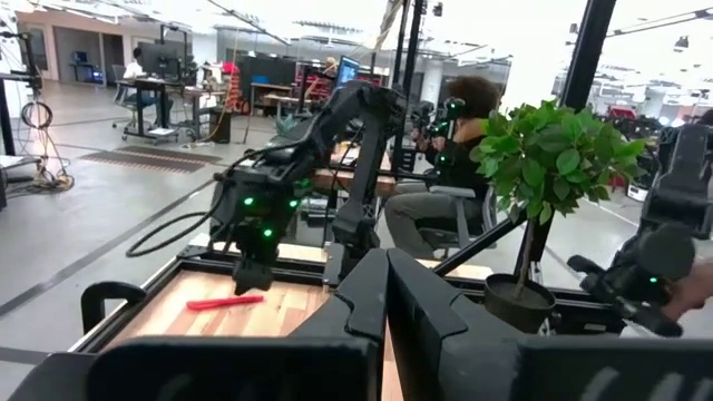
Q1. Say the depth of the spot at (x=33, y=361). A rough figure will do.
A1. 1.6 m

Q2. the depth at the spot at (x=321, y=23)? A rough figure will do.
A2. 5.0 m

Q3. How far does the spot at (x=423, y=280) sit from the spot at (x=213, y=285)? A rough figure will do.
A3. 0.8 m

Q4. Which is farther out, the spot at (x=474, y=293) or the spot at (x=586, y=244)?
A4. the spot at (x=586, y=244)

Q5. closest to cam between the spot at (x=423, y=280) and the spot at (x=694, y=99)?
A5. the spot at (x=423, y=280)

Q6. Distance of the spot at (x=213, y=285) from the lens? A rough figure will do.
A6. 0.7 m

